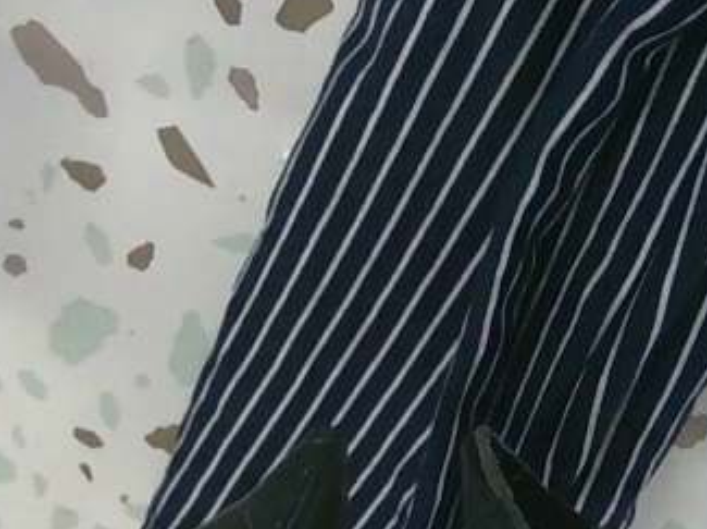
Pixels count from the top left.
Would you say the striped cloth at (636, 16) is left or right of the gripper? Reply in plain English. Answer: Confirmed: right.
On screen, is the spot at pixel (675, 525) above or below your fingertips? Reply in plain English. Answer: In the picture, the spot at pixel (675, 525) is below the fingertips.
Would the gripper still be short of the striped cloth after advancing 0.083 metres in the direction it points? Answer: No
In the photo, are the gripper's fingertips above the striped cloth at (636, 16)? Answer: No.
